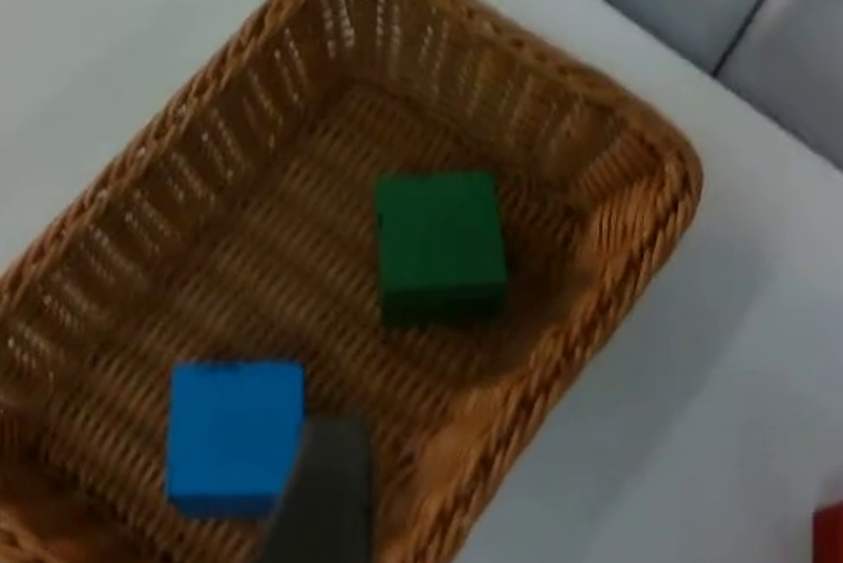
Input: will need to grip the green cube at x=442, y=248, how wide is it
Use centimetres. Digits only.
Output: 4.9
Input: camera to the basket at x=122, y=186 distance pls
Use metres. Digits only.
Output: 0.428
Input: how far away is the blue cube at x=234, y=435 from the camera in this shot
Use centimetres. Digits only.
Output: 38.5
